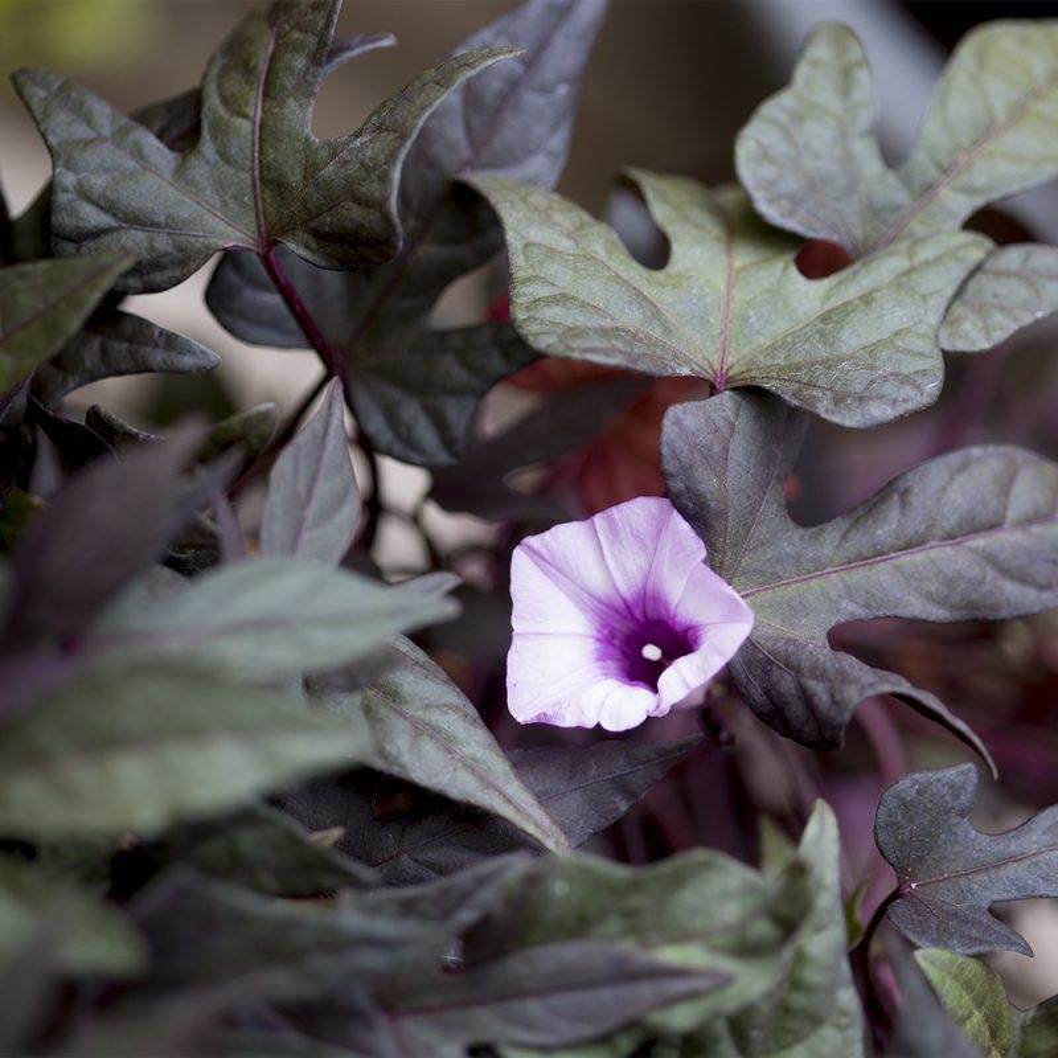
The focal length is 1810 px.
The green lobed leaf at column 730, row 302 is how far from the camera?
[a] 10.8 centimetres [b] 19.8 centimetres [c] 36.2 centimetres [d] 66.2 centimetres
c
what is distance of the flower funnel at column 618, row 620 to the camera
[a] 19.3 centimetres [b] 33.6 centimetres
b
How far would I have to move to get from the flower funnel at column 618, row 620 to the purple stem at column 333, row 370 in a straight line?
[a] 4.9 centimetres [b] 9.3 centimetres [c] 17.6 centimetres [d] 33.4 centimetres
b
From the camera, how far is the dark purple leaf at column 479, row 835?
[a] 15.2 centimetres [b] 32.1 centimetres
b
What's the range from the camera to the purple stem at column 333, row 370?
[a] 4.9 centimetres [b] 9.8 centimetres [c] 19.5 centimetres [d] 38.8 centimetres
d
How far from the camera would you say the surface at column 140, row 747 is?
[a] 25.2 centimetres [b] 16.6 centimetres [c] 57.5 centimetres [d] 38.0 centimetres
a
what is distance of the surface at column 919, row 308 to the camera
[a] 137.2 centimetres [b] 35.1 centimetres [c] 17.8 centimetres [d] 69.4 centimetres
b
